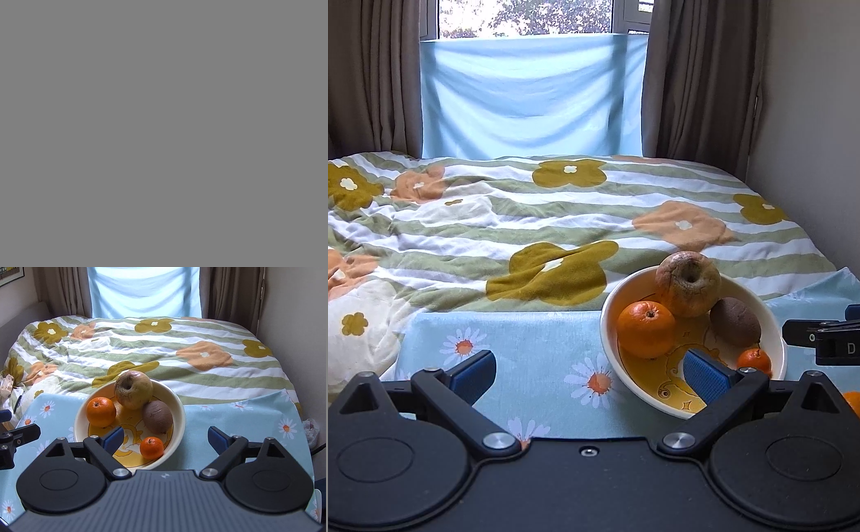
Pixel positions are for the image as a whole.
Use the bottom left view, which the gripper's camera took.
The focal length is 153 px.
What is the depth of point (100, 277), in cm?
107.4
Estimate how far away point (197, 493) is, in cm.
4.5
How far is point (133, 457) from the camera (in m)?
0.222
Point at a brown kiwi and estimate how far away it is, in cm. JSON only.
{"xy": [157, 417], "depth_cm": 23.8}
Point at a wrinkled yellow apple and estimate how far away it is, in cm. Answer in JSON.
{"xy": [133, 389], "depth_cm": 25.0}
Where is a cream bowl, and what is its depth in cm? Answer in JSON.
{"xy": [180, 408], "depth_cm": 25.6}
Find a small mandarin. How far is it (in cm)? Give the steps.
Position in the image: (151, 448)
Opposite edges: (139, 450), (164, 446)
Size in the image = √((164 − 139)² + (450 − 446)²) = 25 px
Physical size ≈ 3.6 cm
Depth = focal length × physical size / size in the image = 153 × 3.6 / 25 = 22.0 cm
